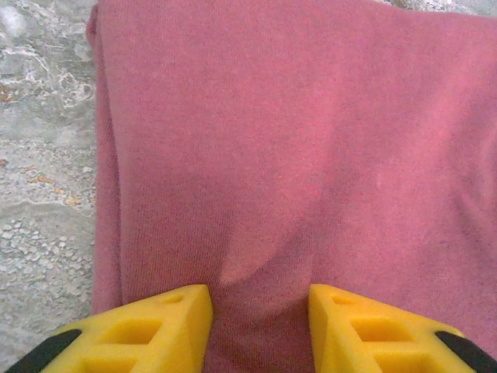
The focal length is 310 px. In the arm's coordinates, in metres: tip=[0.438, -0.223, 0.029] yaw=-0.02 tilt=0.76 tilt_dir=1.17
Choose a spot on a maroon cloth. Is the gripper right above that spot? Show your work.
Maroon cloth: pixel (295, 140)
Where the gripper would land: (256, 301)
Offset right in the image ~ 0.013 m
Offset up in the image ~ 0.052 m
Image right, in the arm's axes = (cos(yaw), sin(yaw)) = (cos(-0.02), sin(-0.02)) = (1.000, -0.020)
Image up, in the arm's axes = (-sin(yaw), cos(yaw)) = (0.020, 1.000)
Move = offset right * image right + offset up * image up = 0.013 * (1.000, -0.020) + 0.052 * (0.020, 1.000) = (0.014, 0.052) m
New position = tip + move = (0.438, -0.223) + (0.014, 0.052) = (0.452, -0.171) m
Length of the move = sqrt(0.014**2 + 0.052**2) = 0.054 m
Lined up (within 0.02 m)? 0.054 >= 0.02, so no
